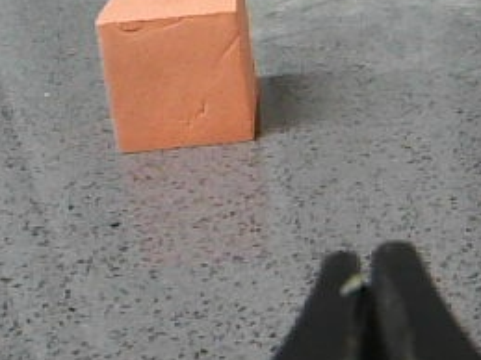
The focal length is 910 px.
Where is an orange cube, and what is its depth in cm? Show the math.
Location: (175, 43)
Edges: (105, 70), (251, 54)
Size in pixels = √((251 - 105)² + (70 - 54)²) = 147 px
Actual size ≈ 6.2 cm
Depth = focal length · actual size / size in pixels = 910 · 6.2 / 147 = 38.4 cm
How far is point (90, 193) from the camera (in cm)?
37.3
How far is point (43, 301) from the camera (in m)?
0.304
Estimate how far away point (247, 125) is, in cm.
40.8
